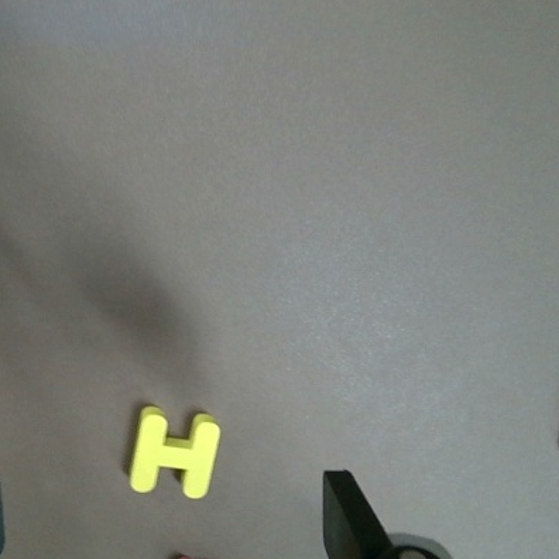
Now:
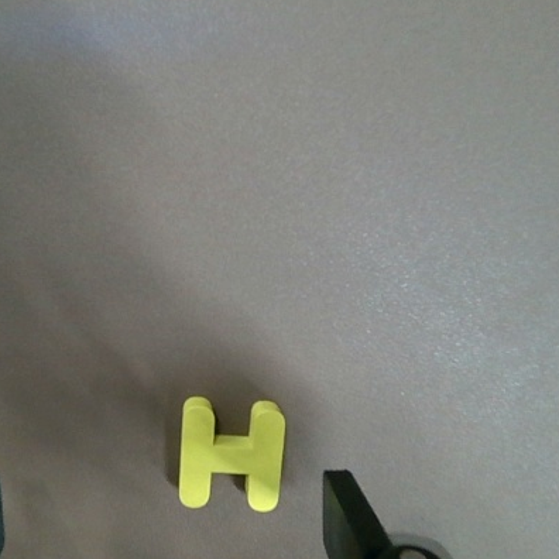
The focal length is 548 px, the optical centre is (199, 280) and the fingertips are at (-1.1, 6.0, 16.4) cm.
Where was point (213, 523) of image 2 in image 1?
[154, 505]
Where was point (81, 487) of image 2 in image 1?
[49, 471]
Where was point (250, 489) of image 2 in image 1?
[186, 480]
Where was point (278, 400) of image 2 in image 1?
[215, 412]
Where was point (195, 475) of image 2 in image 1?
[145, 467]
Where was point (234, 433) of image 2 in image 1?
[177, 435]
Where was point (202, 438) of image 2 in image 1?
[155, 439]
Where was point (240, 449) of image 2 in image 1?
[183, 450]
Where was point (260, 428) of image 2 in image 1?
[200, 435]
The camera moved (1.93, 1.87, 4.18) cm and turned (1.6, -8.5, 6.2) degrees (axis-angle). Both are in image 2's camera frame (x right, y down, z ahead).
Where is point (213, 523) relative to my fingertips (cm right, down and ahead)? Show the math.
Same point in image 1: (154, 505)
Lens distortion: small
Without the rotation = (154, 505) rotated by (-1.6, 8.5, -6.2) degrees = (261, 523)
Parallax in x = 261 - 213 = 48 px
Pixels from centre = 261 - 199 = 62 px
Depth = (focal length × move right - pixels from centre × move ahead) / parallax = (548 × 1.93 - 62 × 4.18) / 48 = (1057.64 - 259.16) / 48 = 798.48 / 48 = 16.6 cm
Right of the camera = (x - centre x) × depth / focal length = (213 - 199) × 16.6 / 548 = 0.4 cm
Down from the camera = (y - centre y) × depth / focal length = (523 - 280) × 16.6 / 548 = 7.4 cm
Offset = (right, down, depth) - fingertips = (0.4, 7.4, 16.6) - (-1.1, 6.0, 16.4) = (1.5, 1.4, 0.2) cm
Between the fingers? maybe
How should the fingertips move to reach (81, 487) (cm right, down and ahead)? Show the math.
Same point in image 1: (49, 471)
Lens distortion: small
Without the rotation = (49, 471) rotated by (-1.6, 8.5, -6.2) degrees = (154, 494)
Parallax in x = 154 - 81 = 73 px
Pixels from centre = 154 - 199 = -45 px
Depth = (focal length × move right - pixels from centre × move ahead) / parallax = (548 × 1.93 - (-45) × 4.18) / 73 = (1057.64 - (-188.1)) / 73 = 1245.74 / 73 = 17.1 cm
Right of the camera = (x - centre x) × depth / focal length = (81 - 199) × 17.1 / 548 = -3.7 cm
Down from the camera = (y - centre y) × depth / focal length = (487 - 280) × 17.1 / 548 = 6.5 cm
Offset = (right, down, depth) - fingertips = (-3.7, 6.5, 17.1) - (-1.1, 6.0, 16.4) = (-2.6, 0.5, 0.7) cm
Between the fingers? maybe
